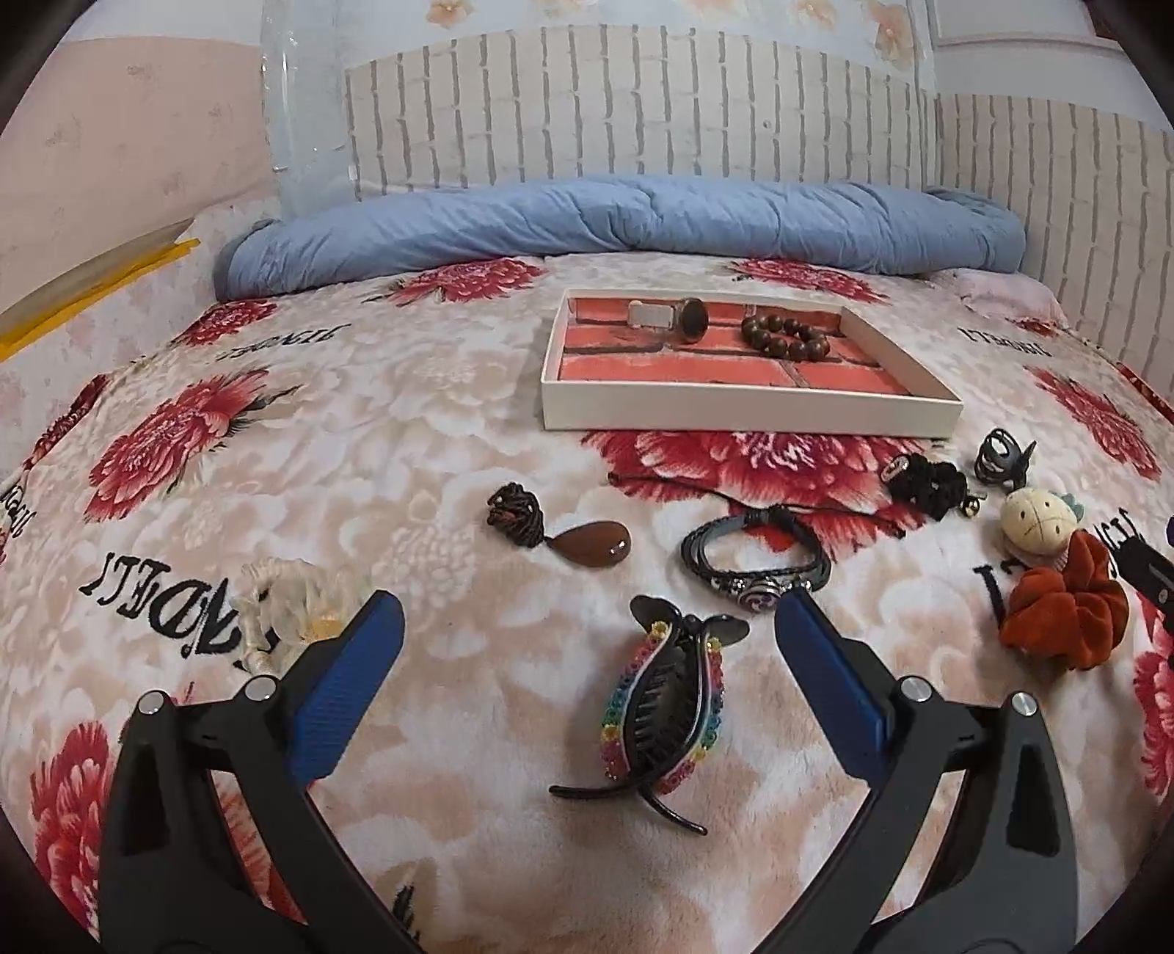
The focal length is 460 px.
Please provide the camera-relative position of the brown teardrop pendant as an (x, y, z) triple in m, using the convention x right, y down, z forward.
[0.002, 0.038, 0.213]
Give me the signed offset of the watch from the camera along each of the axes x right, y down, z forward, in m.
[0.086, -0.137, 0.392]
